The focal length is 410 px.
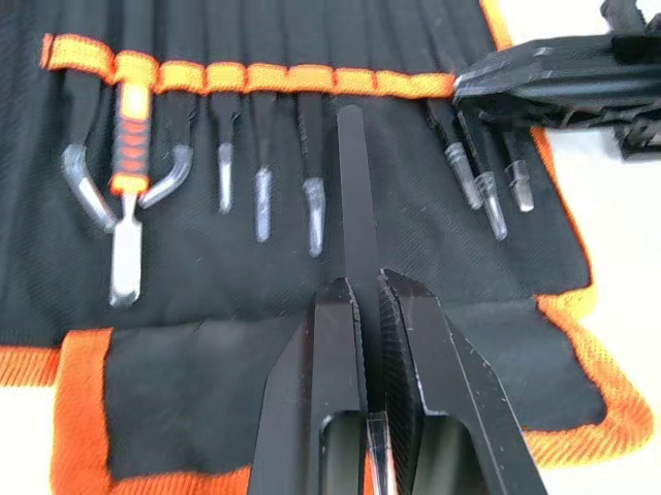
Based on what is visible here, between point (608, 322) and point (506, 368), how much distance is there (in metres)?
0.054

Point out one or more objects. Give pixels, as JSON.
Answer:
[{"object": "orange slot band", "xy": [259, 78]}]

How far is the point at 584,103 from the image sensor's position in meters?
0.144

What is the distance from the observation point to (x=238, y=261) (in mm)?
131

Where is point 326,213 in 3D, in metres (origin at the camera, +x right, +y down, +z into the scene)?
(-0.001, -0.011, 0.142)

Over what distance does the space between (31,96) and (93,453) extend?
110 millimetres

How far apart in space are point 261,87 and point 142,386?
111 millimetres

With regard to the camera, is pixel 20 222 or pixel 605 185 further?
pixel 605 185

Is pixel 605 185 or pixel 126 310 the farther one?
pixel 605 185

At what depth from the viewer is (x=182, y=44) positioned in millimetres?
155

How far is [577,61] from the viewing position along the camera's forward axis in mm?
143

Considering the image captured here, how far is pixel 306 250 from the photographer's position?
13.7 centimetres

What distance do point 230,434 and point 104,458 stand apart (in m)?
0.032

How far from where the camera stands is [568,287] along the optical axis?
6.19 inches

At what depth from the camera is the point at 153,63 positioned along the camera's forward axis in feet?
0.486

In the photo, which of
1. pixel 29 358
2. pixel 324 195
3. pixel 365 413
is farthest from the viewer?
pixel 324 195

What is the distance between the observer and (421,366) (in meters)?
0.063

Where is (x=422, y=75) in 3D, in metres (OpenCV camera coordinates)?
(0.040, -0.074, 0.175)
